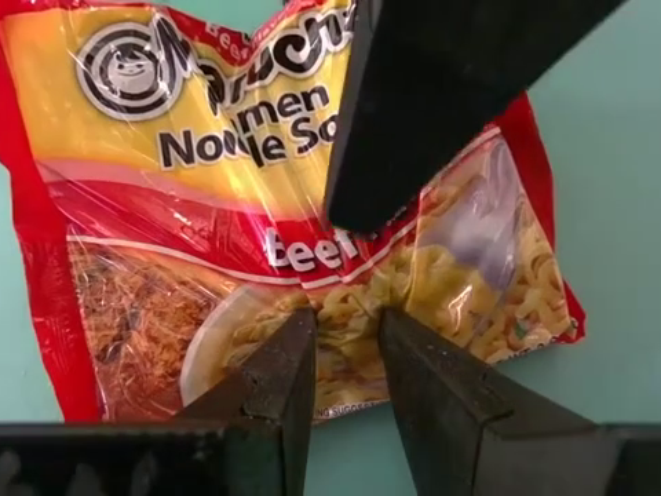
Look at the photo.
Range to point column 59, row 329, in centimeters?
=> 9.5
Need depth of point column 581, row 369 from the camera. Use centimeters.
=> 10.9
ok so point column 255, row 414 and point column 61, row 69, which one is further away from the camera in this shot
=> point column 61, row 69
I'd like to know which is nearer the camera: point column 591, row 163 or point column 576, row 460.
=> point column 576, row 460
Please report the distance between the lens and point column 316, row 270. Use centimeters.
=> 10.3
